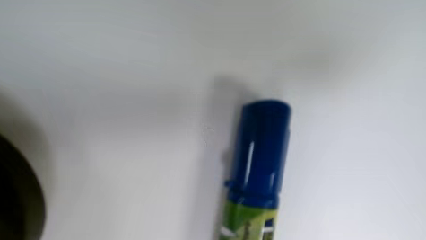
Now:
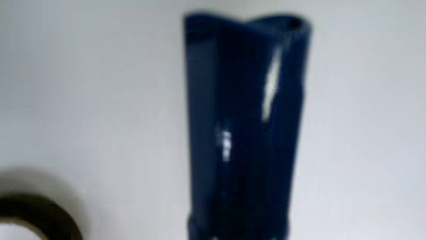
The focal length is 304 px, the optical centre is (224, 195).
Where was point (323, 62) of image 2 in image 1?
out of view
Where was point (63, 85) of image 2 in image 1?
out of view
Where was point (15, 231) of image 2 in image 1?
out of view
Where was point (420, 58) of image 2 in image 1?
out of view
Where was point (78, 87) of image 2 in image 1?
out of view
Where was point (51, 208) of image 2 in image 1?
out of view
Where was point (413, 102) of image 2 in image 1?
out of view
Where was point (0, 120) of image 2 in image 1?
out of view
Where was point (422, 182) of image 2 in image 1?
out of view
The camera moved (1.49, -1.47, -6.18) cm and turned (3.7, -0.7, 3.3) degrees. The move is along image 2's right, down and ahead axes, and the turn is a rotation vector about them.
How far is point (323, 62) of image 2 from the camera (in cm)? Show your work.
In image 1: out of view, so can't triangulate
Estimated depth ≈ 17.2 cm
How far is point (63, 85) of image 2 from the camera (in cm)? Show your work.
In image 1: out of view, so can't triangulate
Estimated depth ≈ 15.5 cm
